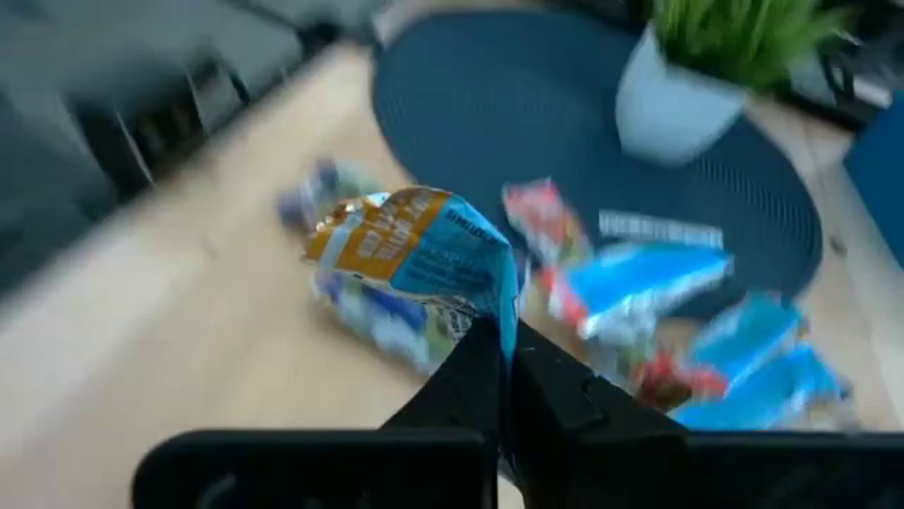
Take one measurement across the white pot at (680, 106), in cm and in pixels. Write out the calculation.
Physical size ≈ 8.2 cm
Edge pixels: (622, 78), (715, 140)
Apparent size = √((715 − 622)² + (140 − 78)²) = 112 px
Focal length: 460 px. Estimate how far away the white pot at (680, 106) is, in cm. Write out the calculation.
Distance = focal length × physical size / apparent size = 460 × 8.2 / 112 = 33.7 cm
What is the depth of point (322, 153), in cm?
27.1
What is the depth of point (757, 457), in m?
0.035
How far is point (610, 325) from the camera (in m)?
0.207
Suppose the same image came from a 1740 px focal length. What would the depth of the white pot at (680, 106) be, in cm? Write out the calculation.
Distance = focal length × physical size / apparent size = 1740 × 8.2 / 112 = 127.4 cm
